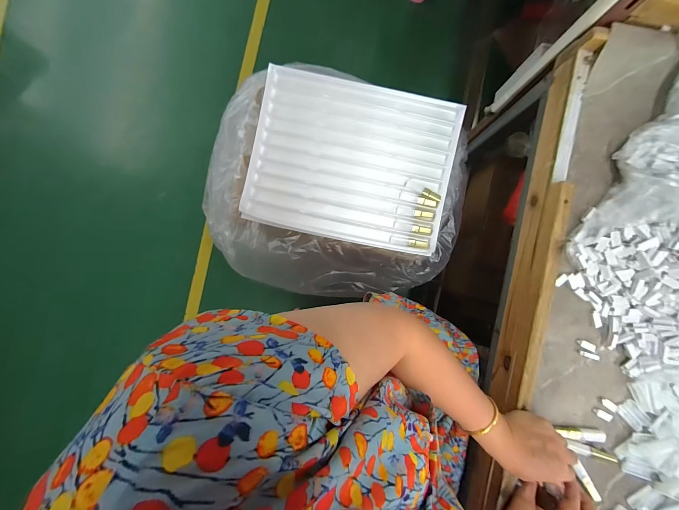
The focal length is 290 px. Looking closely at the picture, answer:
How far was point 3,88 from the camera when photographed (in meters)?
1.133

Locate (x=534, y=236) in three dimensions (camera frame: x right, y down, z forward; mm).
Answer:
(302, -29, 446)

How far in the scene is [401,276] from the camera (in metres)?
0.633

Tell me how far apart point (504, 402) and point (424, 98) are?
1.893ft

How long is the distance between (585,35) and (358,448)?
62.1 cm

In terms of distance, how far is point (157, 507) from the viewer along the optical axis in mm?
101

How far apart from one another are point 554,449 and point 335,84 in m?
0.704

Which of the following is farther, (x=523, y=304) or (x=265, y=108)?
(x=265, y=108)

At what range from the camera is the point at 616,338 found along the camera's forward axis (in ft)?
1.387

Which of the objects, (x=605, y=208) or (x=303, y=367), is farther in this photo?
(x=605, y=208)

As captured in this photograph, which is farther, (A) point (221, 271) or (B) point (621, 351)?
(A) point (221, 271)

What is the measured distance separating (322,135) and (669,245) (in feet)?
1.883

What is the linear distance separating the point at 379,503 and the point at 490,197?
793 millimetres

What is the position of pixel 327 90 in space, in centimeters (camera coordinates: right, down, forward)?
(-2.5, -34.2, 59.9)

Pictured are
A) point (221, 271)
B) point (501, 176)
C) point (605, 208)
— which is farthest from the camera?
point (221, 271)

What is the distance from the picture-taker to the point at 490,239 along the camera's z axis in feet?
2.591

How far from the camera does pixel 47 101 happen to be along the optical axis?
3.687 ft

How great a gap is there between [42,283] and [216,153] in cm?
126.4

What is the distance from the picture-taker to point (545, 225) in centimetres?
42.8

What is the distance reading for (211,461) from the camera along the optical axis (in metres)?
0.113

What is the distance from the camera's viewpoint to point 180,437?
0.114m

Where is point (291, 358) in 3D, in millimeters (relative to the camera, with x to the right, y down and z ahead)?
(-28, 60, 166)

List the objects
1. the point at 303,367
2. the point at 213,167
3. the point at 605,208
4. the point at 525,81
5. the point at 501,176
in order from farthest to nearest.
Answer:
1. the point at 501,176
2. the point at 213,167
3. the point at 525,81
4. the point at 605,208
5. the point at 303,367
